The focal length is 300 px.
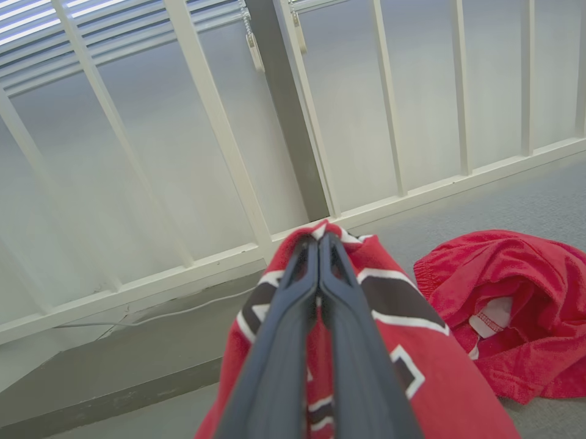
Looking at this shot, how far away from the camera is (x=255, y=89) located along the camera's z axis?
2.804ft

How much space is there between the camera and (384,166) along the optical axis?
3.146 feet

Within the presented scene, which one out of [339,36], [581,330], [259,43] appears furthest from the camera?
[339,36]

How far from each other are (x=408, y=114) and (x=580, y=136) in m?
0.460

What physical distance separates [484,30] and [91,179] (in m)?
1.189

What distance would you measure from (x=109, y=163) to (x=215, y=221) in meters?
0.344

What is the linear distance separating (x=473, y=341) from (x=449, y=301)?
0.040 metres

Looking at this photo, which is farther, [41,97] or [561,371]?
[41,97]

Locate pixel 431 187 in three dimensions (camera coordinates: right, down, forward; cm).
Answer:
(36.4, -8.3, 76.0)

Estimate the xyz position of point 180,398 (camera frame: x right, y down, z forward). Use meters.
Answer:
(-0.269, 0.432, 0.722)

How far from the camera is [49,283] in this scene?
953mm

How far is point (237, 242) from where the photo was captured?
1.013m

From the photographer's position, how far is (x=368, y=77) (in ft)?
2.801

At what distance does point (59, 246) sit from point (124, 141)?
1.702ft

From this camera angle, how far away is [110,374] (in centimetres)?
76.9

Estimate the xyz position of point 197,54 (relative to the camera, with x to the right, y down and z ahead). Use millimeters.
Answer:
(-190, -329, 597)

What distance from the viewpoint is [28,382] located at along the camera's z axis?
833 millimetres

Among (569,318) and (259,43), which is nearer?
(569,318)

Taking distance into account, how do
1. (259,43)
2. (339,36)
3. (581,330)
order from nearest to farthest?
(581,330) → (259,43) → (339,36)

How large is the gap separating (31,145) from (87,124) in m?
0.232

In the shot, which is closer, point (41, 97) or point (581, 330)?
point (581, 330)

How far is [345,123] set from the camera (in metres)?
0.900

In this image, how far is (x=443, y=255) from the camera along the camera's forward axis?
0.281 metres
